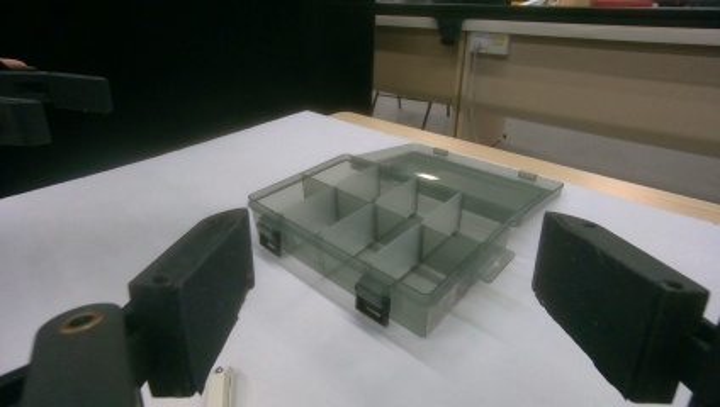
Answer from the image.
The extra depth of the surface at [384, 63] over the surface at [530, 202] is 177.4 cm.
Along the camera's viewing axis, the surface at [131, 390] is 4.7 cm out.
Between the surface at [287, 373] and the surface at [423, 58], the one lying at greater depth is the surface at [423, 58].
